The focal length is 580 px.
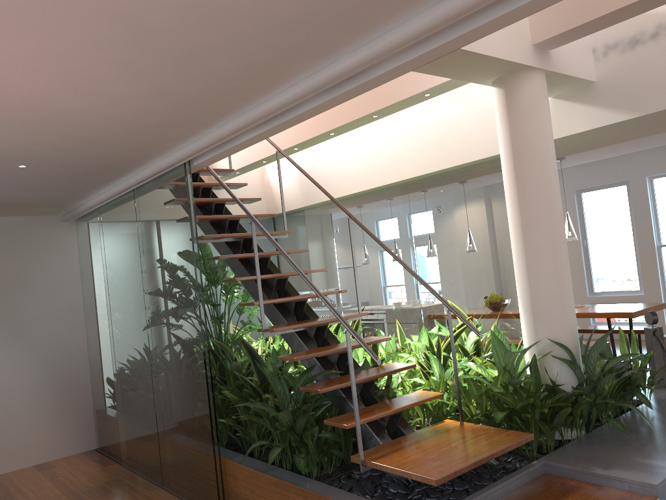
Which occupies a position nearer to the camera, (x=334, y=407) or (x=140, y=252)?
(x=334, y=407)

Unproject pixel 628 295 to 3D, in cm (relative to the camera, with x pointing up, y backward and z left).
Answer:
(-67, -853, -437)

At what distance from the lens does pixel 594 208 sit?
8.92 metres

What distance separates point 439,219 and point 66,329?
3.78 meters

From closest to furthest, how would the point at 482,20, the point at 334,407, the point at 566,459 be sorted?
1. the point at 482,20
2. the point at 566,459
3. the point at 334,407

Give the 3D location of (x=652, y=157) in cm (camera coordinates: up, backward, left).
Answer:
(130, -814, -451)

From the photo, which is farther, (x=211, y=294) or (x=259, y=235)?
(x=211, y=294)

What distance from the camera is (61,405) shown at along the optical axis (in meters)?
5.59

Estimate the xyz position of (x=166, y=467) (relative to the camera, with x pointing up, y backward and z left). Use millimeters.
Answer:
(-1604, -4265, 1229)

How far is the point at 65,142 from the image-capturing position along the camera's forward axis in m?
3.15

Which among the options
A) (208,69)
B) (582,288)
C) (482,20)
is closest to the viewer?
(482,20)

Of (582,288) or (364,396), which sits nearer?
(364,396)

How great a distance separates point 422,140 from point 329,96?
106 inches

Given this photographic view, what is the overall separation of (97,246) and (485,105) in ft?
12.0

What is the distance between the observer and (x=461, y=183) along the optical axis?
16.6ft

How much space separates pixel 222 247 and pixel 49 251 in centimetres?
230

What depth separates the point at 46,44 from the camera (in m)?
1.93

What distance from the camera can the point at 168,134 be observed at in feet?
10.5

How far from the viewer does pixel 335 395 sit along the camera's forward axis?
11.3 ft

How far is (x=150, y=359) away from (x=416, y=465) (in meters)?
2.44

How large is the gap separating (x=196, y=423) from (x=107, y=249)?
1955mm

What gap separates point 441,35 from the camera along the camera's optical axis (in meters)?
2.11

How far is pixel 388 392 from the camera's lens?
3.58m
